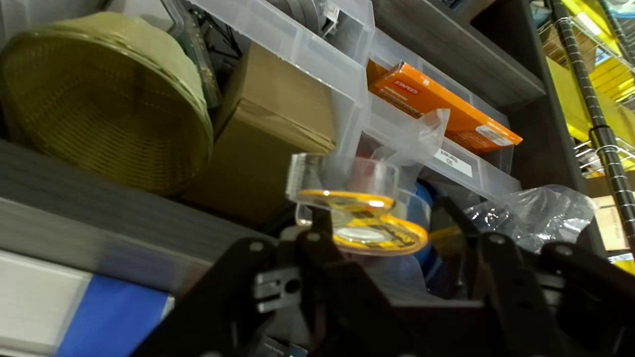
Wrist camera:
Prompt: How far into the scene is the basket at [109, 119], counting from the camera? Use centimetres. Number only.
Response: 39.7

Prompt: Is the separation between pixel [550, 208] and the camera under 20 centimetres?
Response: no

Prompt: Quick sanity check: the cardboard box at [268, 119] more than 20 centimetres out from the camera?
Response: yes

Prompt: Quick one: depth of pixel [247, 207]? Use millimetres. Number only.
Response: 417

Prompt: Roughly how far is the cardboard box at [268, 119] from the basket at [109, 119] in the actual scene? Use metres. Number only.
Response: 0.198

